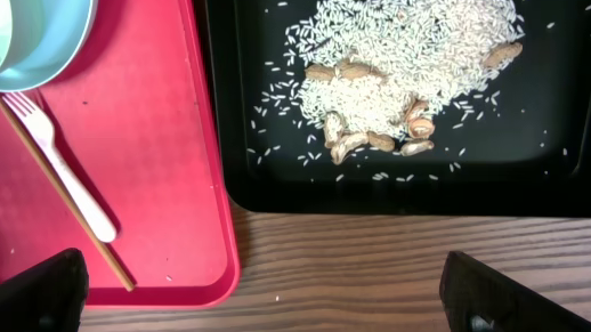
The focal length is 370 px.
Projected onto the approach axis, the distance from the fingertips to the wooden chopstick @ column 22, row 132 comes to 0.228 m.
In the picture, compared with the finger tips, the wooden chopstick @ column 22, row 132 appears higher.
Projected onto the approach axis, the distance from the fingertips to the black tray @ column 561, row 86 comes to 0.173 m.
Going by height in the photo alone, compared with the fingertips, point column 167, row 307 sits lower.
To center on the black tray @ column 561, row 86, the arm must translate right.
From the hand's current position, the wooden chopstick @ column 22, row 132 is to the left.
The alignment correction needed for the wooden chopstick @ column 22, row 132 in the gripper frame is 0.219 m to the left and 0.067 m down.
